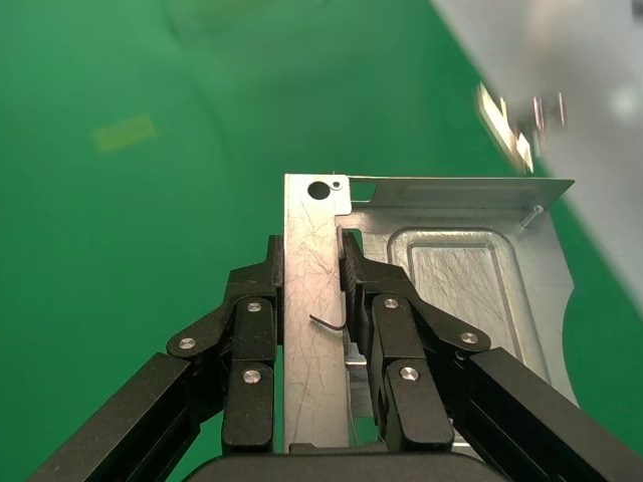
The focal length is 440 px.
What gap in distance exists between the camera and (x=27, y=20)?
371 millimetres

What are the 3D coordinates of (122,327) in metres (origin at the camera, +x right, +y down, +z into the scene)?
(-0.130, 0.056, 0.275)

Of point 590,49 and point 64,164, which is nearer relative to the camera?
point 64,164

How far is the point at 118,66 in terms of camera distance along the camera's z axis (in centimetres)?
35.7

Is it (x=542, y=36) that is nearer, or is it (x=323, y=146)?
(x=323, y=146)

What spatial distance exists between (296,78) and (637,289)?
0.310 metres

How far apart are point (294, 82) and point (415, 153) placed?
0.117 meters

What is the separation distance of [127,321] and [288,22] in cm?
29.8

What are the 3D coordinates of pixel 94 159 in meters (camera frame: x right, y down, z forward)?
(-0.172, -0.062, 0.320)

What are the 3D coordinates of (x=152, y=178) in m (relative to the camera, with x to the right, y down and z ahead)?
(-0.126, -0.047, 0.318)

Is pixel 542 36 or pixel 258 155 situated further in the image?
pixel 542 36

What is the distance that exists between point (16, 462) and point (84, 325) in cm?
8.6

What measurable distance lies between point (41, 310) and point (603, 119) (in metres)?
0.470

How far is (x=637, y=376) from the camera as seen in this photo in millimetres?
315

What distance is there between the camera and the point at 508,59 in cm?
40.7

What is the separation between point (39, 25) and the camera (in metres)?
0.370

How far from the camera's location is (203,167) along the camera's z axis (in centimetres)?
32.6

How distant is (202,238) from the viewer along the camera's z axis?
302 millimetres

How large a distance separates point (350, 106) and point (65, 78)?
0.237m

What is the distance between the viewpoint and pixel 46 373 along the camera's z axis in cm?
26.1

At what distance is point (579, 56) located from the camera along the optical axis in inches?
16.57
